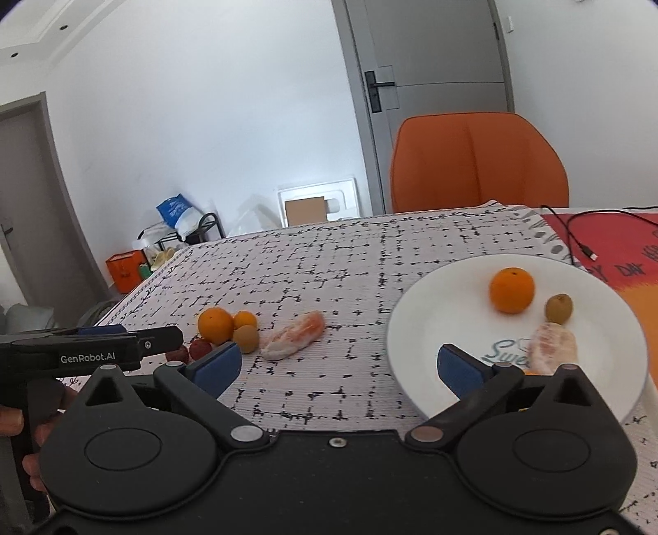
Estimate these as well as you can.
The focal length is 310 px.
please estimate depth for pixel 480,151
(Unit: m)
It's 0.681 meters away.
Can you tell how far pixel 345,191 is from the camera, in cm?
Depth: 170.1 centimeters.
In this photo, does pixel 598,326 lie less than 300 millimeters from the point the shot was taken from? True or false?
True.
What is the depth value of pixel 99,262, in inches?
That's 85.1 inches.
